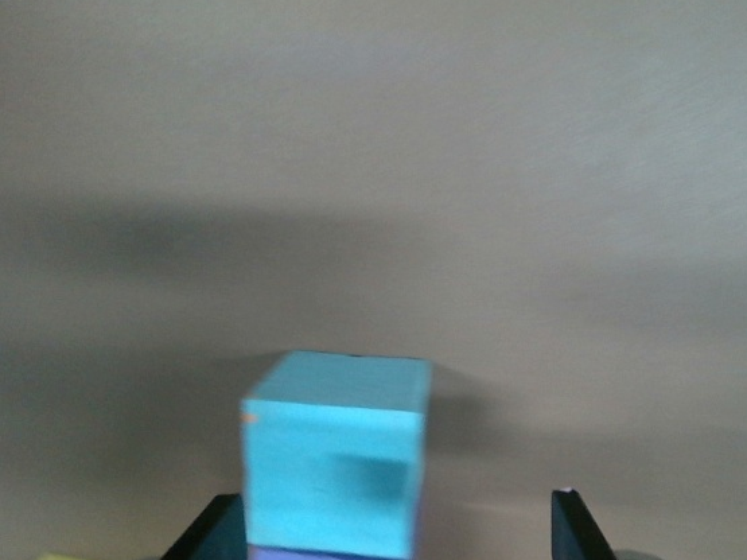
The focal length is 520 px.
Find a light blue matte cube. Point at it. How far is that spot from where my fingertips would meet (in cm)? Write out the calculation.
Where the fingertips would meet: pixel (399, 498), depth ≈ 16.4 cm
Light blue matte cube: pixel (333, 428), depth ≈ 17.8 cm
Forward = object depth - fingertip depth = 17.8 - 16.4 = 1.4 cm
Right of the fingertips ≈ -2.4 cm
Down from the fingertips ≈ -1.9 cm
Straight-line distance = √(forward² + right² + down²) = √(1.4² + (-2.4)² + (-1.9)²) = 3.4 cm
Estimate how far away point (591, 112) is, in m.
0.208
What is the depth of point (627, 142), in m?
0.210
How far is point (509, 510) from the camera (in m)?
0.248
